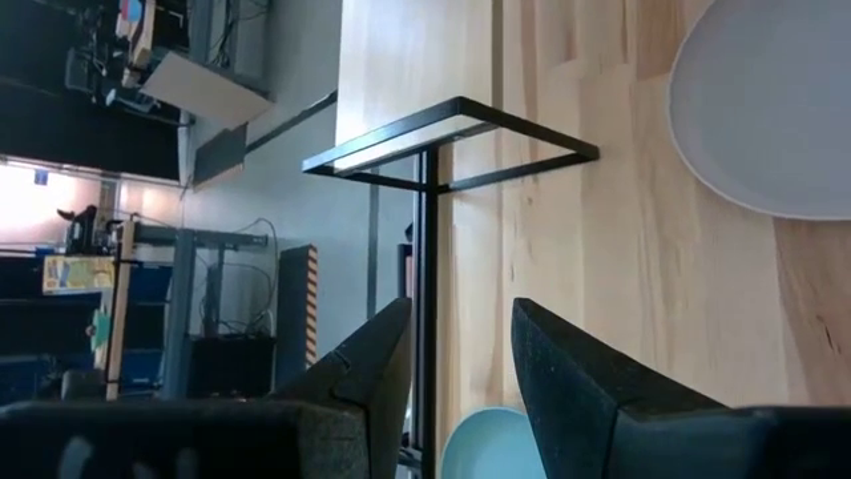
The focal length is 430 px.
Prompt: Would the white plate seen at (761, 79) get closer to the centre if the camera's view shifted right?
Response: yes

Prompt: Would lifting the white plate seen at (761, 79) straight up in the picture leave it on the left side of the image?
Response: no

